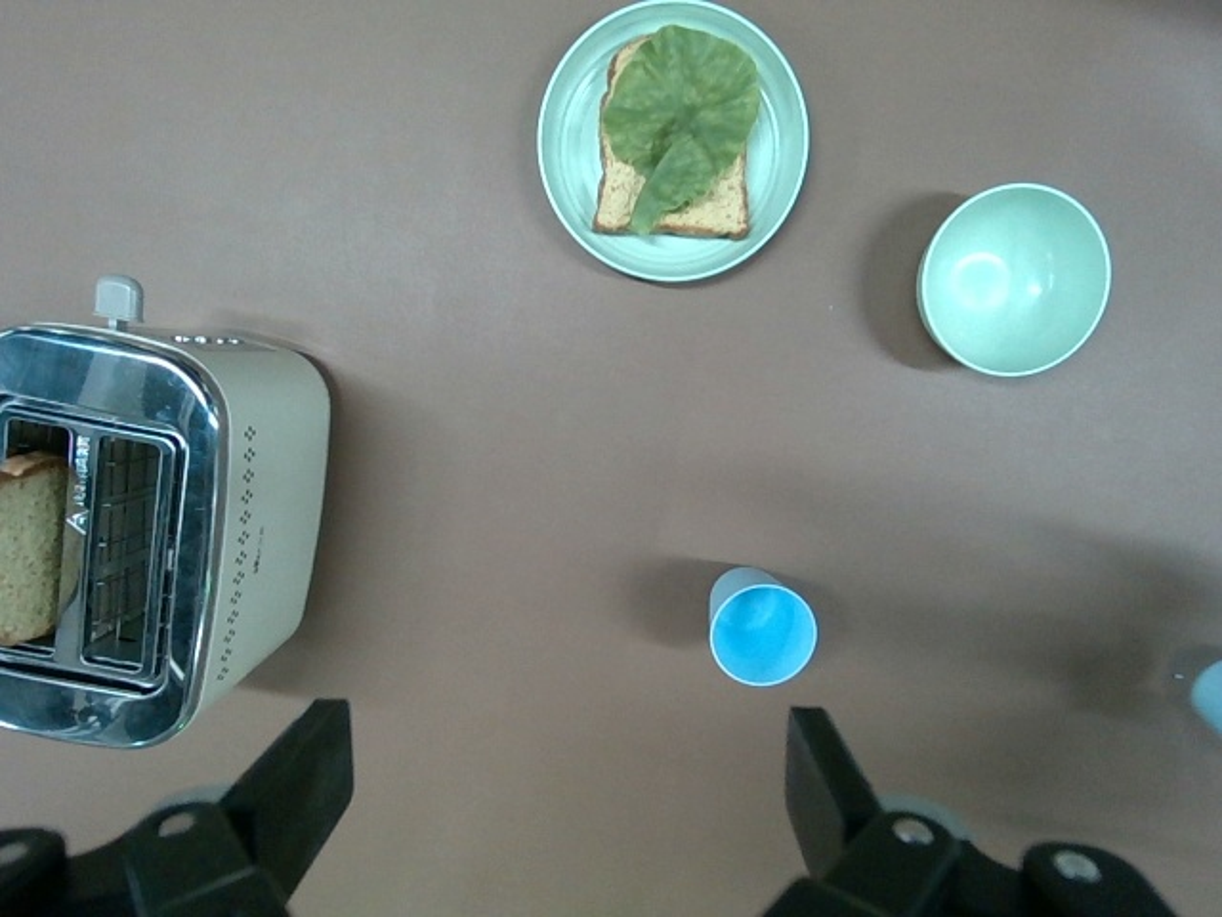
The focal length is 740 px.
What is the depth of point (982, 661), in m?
0.623
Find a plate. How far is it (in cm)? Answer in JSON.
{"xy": [778, 144], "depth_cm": 55.4}
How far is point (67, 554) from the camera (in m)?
0.432
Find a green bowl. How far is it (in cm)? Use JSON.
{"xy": [1016, 268], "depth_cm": 56.1}
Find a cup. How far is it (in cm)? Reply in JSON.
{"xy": [760, 625], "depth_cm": 59.9}
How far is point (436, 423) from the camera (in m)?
0.597
